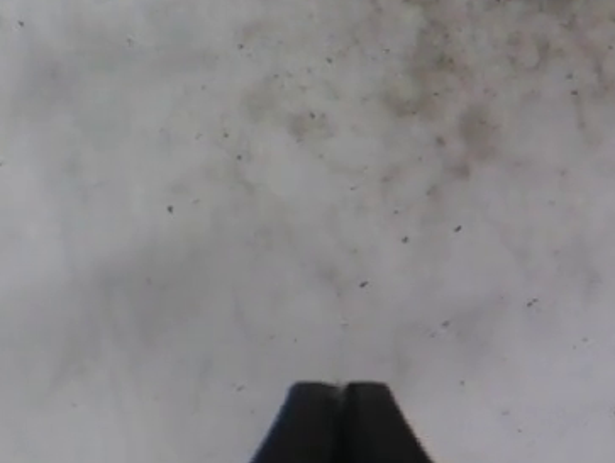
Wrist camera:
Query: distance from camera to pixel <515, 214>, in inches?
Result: I'd estimate 10.6 in.
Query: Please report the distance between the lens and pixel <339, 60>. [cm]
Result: Roughly 25.4 cm.
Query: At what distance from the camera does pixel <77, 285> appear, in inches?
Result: Approximately 9.1 in.
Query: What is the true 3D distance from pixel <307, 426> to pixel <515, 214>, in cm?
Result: Around 18.5 cm, point to point.
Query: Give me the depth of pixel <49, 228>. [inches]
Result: 9.0 in or so.
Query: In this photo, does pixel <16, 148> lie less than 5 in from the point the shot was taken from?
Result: No
